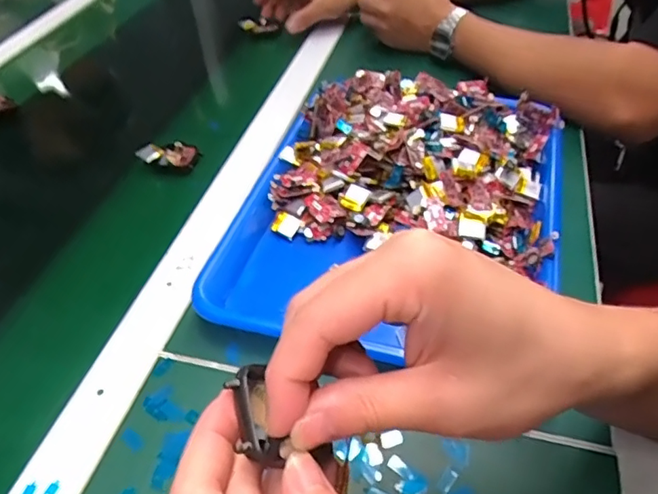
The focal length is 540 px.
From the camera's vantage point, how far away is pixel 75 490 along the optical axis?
31.7cm

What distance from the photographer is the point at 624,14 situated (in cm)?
77.0

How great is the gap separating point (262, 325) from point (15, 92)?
1.114m

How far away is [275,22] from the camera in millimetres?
746

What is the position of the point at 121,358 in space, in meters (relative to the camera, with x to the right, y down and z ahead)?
(-0.145, 0.078, 0.380)

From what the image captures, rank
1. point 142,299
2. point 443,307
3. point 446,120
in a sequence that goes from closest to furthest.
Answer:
point 443,307
point 142,299
point 446,120

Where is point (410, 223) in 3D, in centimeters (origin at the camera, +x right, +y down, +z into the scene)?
(6.5, -1.9, 43.8)

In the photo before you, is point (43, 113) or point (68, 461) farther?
point (43, 113)

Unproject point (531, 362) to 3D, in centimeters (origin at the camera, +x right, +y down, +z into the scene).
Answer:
(6.9, 3.9, 18.4)

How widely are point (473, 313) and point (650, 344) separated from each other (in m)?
0.092

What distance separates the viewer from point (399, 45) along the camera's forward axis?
2.242 ft

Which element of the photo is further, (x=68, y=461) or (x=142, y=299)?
(x=142, y=299)

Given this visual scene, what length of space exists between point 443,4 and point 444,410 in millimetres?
567

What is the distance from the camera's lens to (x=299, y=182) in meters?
0.462

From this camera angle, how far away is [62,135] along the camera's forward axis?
1243 mm

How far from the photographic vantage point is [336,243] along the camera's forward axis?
44.6 cm

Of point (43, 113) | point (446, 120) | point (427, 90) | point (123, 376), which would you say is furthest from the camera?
point (43, 113)

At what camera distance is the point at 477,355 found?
182mm

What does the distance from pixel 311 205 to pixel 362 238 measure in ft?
0.177

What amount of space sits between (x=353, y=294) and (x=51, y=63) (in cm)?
139.4

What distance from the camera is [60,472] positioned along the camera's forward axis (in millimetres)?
325

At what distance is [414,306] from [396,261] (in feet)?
0.052

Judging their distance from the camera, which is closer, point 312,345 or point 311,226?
point 312,345
